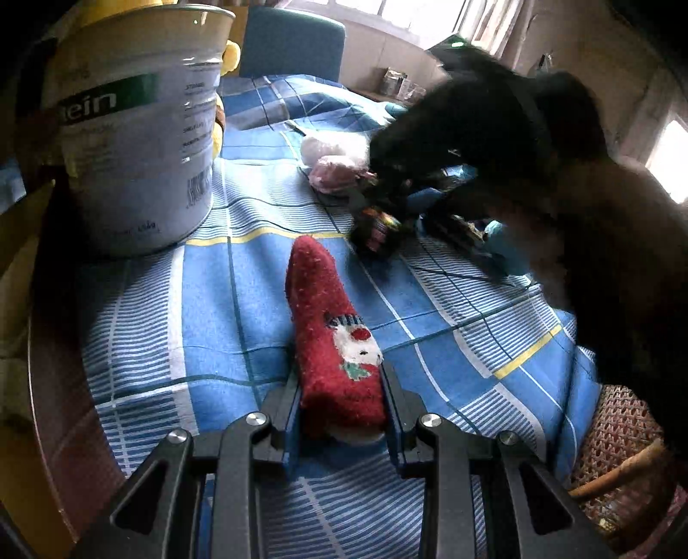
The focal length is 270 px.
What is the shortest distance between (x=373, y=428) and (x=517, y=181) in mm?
124

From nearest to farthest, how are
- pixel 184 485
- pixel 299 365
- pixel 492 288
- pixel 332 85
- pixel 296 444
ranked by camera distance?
pixel 184 485, pixel 296 444, pixel 299 365, pixel 492 288, pixel 332 85

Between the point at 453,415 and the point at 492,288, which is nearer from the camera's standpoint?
the point at 453,415

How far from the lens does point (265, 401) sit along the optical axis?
9.1cm

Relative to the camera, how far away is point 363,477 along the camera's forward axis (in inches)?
3.91

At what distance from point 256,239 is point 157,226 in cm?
7.5

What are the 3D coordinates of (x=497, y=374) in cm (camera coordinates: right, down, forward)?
(10.8, 5.1, 15.6)

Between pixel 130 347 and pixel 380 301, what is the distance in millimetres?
157

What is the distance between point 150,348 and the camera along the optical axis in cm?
10.7

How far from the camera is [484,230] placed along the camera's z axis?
9.88 inches

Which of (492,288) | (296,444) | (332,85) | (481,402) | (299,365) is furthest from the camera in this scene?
(332,85)

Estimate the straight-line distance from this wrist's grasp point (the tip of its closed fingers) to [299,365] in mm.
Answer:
28

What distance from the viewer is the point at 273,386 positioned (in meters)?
0.120

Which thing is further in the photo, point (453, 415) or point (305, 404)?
point (453, 415)

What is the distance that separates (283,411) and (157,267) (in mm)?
134

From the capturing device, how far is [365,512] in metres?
0.087

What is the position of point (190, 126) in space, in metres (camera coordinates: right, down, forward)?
(-0.093, -0.108, 0.117)

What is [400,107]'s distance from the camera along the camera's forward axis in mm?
781

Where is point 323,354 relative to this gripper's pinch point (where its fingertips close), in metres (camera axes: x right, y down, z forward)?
(-0.007, -0.013, -0.023)

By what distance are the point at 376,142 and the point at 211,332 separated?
14.1 cm

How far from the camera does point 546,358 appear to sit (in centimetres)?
18.4

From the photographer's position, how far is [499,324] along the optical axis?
0.196 meters

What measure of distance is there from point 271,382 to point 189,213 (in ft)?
0.448

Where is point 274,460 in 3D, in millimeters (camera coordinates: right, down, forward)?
(-20, 47, 65)

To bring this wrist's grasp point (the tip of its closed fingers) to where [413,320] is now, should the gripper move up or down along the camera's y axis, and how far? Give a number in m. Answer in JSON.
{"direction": "up", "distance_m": 0.021}

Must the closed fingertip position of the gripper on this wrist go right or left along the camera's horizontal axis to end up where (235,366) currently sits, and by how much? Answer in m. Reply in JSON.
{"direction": "left", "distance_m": 0.052}
